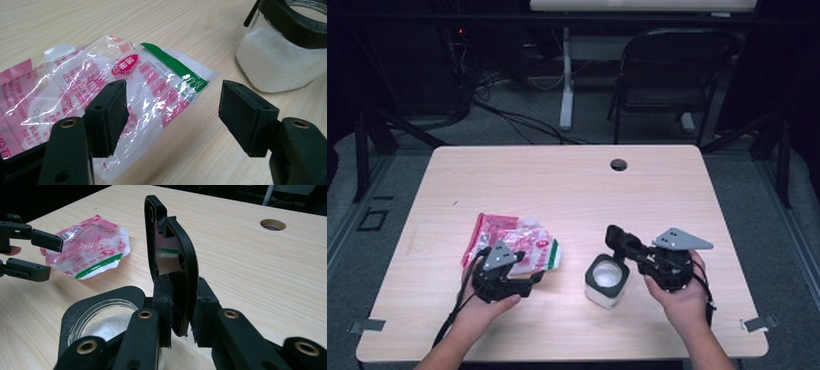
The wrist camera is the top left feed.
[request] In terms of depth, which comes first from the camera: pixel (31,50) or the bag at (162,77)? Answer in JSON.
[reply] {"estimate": "bag at (162,77)"}
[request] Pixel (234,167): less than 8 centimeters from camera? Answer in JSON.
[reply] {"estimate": false}
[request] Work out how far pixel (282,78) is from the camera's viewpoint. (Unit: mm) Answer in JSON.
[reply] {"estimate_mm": 165}
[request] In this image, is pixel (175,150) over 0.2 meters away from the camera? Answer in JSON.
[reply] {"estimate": false}
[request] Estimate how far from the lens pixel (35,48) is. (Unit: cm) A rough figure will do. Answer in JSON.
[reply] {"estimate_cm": 21}
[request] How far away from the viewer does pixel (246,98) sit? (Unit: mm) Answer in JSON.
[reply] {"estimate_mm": 72}
